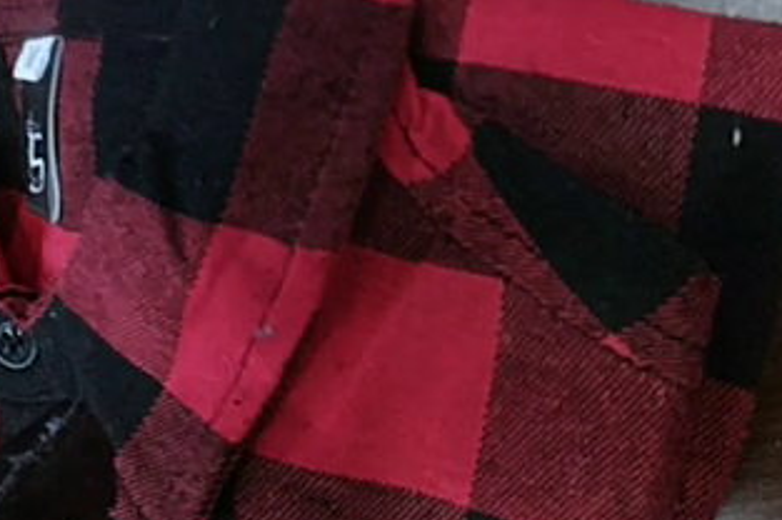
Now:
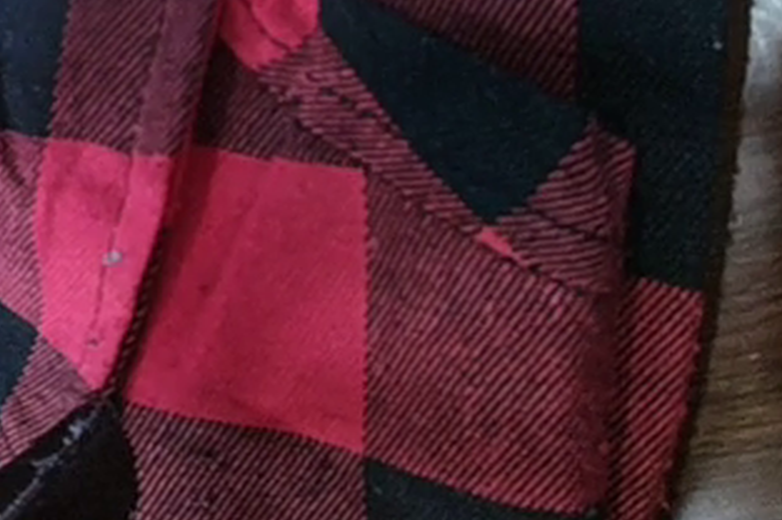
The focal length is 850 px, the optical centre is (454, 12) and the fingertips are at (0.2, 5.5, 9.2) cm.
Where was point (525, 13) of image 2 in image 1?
[647, 169]
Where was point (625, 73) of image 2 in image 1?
[720, 224]
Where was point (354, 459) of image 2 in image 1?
[458, 511]
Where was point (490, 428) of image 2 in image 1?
[592, 488]
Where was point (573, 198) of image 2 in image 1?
[684, 318]
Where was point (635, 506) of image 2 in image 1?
out of view
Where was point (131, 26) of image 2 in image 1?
[305, 138]
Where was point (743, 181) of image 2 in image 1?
out of view
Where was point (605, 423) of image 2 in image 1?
[679, 489]
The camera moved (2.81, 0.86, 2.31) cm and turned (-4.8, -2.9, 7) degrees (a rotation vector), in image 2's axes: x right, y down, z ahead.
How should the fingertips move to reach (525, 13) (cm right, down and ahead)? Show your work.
Match in image 1: (647, 169)
Lens distortion: small
Corrected for the turn = (647, 169) rotated by (4.8, 2.9, -7) degrees = (704, 71)
Shift in x = 704 - 525 = 179 px
Pixels from centre = 704 - 454 = 250 px
Depth = (focal length * move right - pixels from centre * move ahead) / shift = (850 * 2.81 - 250 * 2.31) / 179 = (2388.5 - 577.5) / 179 = 1811 / 179 = 10.1 cm
Right of the camera = (x - centre x) * depth / focal length = (525 - 454) * 10.1 / 850 = 0.8 cm
Down from the camera = (y - centre y) * depth / focal length = (13 - 12) * 10.1 / 850 = 0.0 cm
From the fingertips = (right, down, depth) - fingertips = (0.8, 0.0, 10.1) - (0.2, 5.5, 9.2) = (0.6, -5.5, 0.9) cm
Between the fingers? no
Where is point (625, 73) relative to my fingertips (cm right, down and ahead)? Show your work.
Match in image 1: (720, 224)
Lens distortion: too large to triangulate
Depth ~ 9.3 cm
Right of the camera = (x - centre x) * depth / focal length = (625 - 454) * 9.3 / 850 = 1.9 cm
Down from the camera = (y - centre y) * depth / focal length = (73 - 12) * 9.3 / 850 = 0.7 cm
From the fingertips = (right, down, depth) - fingertips = (1.9, 0.7, 9.3) - (0.2, 5.5, 9.2) = (1.7, -4.8, 0.1) cm
Between the fingers? no
